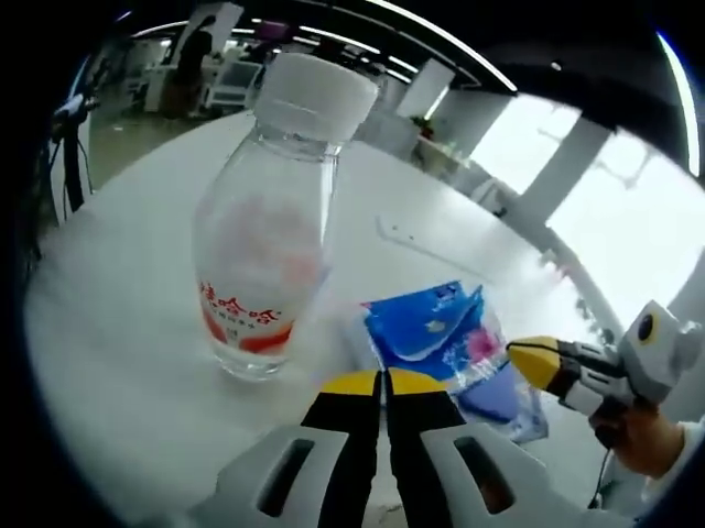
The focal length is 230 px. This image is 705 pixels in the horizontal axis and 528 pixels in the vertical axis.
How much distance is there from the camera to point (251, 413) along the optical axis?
122 millimetres

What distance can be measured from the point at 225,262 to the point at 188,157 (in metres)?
0.380

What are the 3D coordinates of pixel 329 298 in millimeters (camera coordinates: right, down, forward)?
(-45, 28, 229)

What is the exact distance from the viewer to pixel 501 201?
8.504 feet

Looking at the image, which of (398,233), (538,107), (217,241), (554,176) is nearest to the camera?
(217,241)

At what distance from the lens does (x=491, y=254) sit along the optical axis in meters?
0.584

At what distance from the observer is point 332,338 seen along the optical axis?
0.198 m

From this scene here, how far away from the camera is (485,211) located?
1001mm

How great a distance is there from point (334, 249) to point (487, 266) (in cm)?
37.8

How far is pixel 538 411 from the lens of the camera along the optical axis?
213mm

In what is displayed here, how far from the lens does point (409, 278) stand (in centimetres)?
31.6

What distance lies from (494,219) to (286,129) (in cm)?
113.6

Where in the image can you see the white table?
[121,331]

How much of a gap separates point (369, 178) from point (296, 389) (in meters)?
0.485

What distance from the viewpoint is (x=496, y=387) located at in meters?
0.227

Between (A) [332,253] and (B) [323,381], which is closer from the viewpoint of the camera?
(B) [323,381]

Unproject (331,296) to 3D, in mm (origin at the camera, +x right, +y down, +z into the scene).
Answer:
(-44, 26, 231)

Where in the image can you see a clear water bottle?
[264,221]

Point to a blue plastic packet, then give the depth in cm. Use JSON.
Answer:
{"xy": [436, 336], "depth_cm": 16.7}

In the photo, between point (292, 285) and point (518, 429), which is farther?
point (518, 429)
